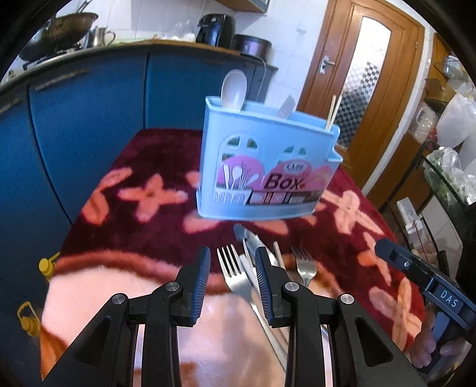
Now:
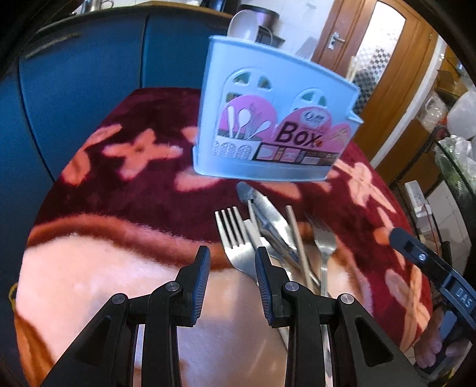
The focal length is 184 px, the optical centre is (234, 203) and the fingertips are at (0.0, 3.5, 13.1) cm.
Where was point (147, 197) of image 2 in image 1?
[161, 237]
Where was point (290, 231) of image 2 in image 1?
[277, 262]
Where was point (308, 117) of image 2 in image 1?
[290, 167]
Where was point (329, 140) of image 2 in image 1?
[311, 181]
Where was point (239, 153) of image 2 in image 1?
[234, 200]
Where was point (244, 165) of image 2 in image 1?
[239, 208]
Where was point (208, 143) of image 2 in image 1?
[209, 193]
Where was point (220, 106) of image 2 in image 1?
[217, 164]
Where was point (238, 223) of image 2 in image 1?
[235, 257]
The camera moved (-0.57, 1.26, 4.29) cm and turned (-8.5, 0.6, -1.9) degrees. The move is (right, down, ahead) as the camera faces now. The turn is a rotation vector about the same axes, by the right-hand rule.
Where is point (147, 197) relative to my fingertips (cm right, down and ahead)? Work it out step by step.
Same point in image 1: (161, 237)
Lens distortion: too large to triangulate
Depth by eye ≈ 15.5 cm
Right of the camera ≈ -8.0 cm
Down from the camera ≈ -0.6 cm
Offset = (right, down, depth) - fingertips = (-8.0, -0.6, 15.5) - (0.0, 3.5, 13.1) = (-8.0, -4.1, 2.4) cm
Would the fingertips close on that exact spot? no
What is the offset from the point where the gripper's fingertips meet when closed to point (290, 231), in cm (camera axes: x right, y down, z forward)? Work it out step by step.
Same point in image 1: (277, 262)
Lens distortion: small
With the camera's turn undone = (277, 262) rotated by (8.5, -0.6, 1.9) degrees = (272, 234)
Parallax in x = 272 - 290 = -18 px
Pixels from centre = 272 - 234 = 38 px
Depth = (focal length × move right - pixels from centre × move ahead) / parallax = (184 × (-0.57) - 38 × 4.29) / (-18) = (-104.88 - 163.02) / (-18) = -267.9 / (-18) = 14.9 cm
Right of the camera ≈ 4.8 cm
Down from the camera ≈ 2.3 cm
Offset = (right, down, depth) - fingertips = (4.8, 2.3, 14.9) - (0.0, 3.5, 13.1) = (4.8, -1.2, 1.8) cm
Would the fingertips close on that exact spot? no
